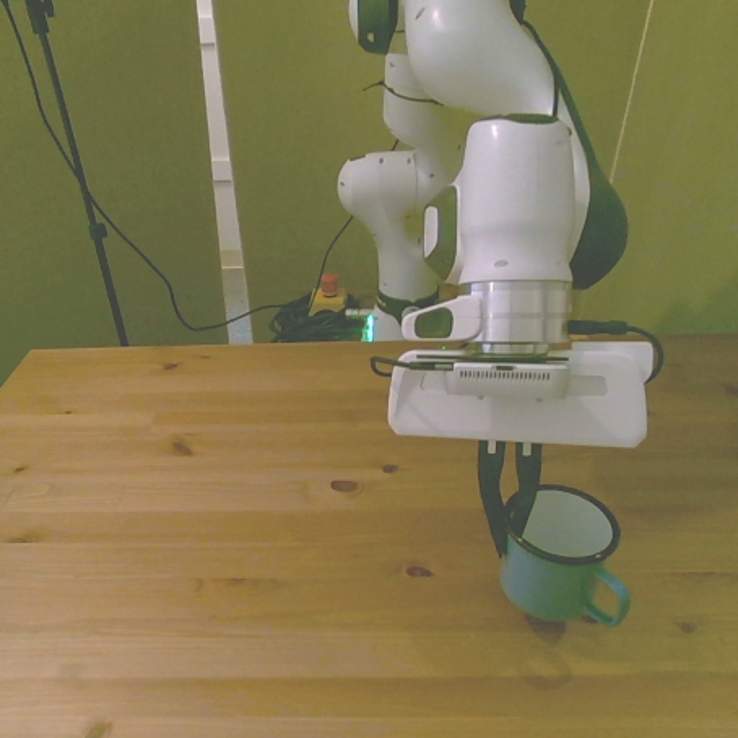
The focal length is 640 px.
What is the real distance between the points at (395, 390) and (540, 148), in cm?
21.2
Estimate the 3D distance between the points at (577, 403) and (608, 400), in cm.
2.2
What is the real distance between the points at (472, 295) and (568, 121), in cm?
24.1
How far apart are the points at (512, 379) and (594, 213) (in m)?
0.171
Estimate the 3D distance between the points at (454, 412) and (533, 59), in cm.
36.1
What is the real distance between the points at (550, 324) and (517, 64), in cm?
29.7
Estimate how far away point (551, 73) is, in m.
0.618
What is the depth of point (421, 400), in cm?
53.3
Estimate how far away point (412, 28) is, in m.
0.647
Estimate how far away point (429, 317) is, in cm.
50.9
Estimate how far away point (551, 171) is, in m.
0.465
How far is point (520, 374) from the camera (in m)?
0.504
